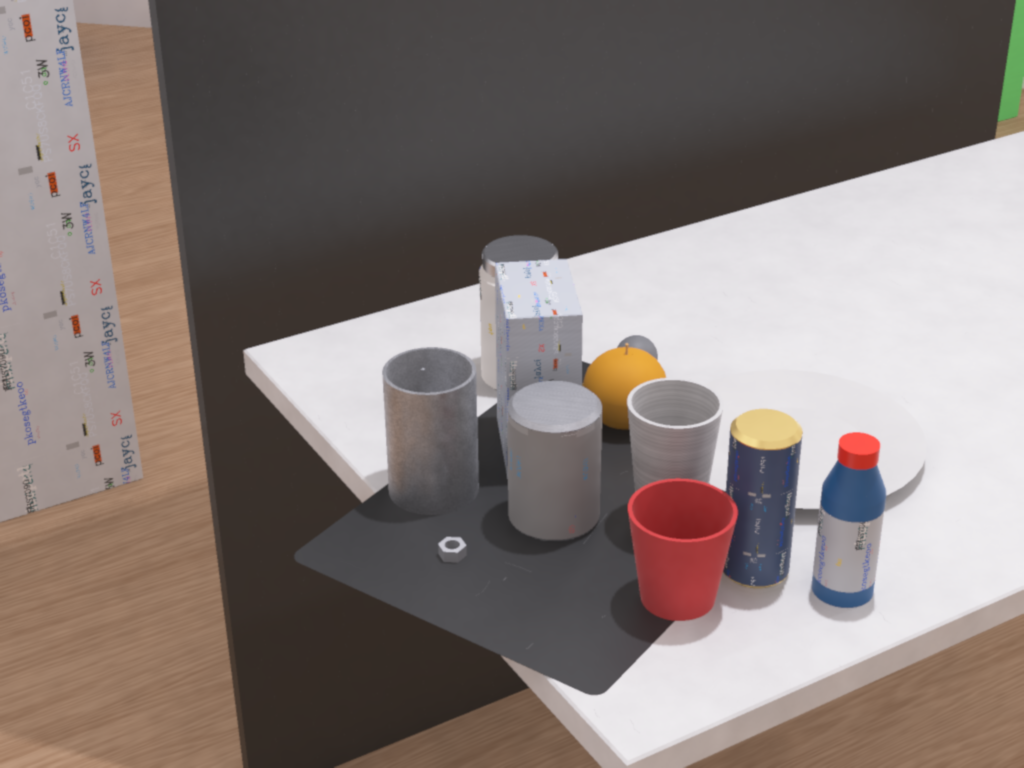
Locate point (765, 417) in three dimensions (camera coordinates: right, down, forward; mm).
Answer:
(187, 25, 1232)

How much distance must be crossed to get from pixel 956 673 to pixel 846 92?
78.5 centimetres

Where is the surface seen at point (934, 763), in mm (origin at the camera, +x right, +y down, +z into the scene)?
(524, 471, 2068)

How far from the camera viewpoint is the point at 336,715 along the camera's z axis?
2.032 m

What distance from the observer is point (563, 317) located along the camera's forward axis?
1325 mm

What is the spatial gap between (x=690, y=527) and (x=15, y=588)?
4.637 feet

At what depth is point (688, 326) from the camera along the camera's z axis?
1.628m

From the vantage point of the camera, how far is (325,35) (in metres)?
1.614

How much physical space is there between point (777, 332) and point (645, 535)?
473mm

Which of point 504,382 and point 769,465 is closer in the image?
point 769,465

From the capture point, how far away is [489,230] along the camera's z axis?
1823 mm

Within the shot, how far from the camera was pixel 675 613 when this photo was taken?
1236mm

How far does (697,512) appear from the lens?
1.260m

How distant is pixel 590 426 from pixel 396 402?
6.17 inches

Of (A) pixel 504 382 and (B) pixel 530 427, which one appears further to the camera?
(A) pixel 504 382

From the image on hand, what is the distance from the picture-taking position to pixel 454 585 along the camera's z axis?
4.198 feet

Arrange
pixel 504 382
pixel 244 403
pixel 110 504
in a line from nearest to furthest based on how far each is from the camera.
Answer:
1. pixel 504 382
2. pixel 244 403
3. pixel 110 504
